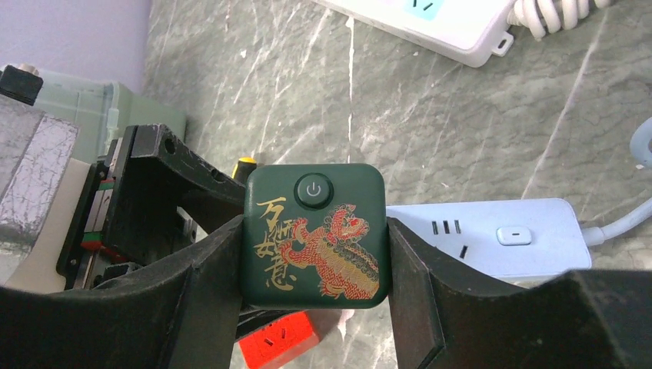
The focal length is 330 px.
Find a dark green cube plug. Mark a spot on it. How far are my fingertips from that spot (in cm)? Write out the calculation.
Where the fingertips would meet: pixel (319, 225), depth ≈ 14.9 cm
Dark green cube plug: pixel (315, 242), depth ≈ 12.6 cm
Forward = object depth − fingertip depth = 12.6 − 14.9 = -2.3 cm
Right of the fingertips ≈ 0.0 cm
Down from the fingertips ≈ 0.4 cm
Straight-line distance = √(forward² + right² + down²) = √((-2.3)² + 0.0² + 0.4²) = 2.3 cm
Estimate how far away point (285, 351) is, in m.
0.272
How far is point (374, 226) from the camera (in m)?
0.128
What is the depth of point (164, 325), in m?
0.073
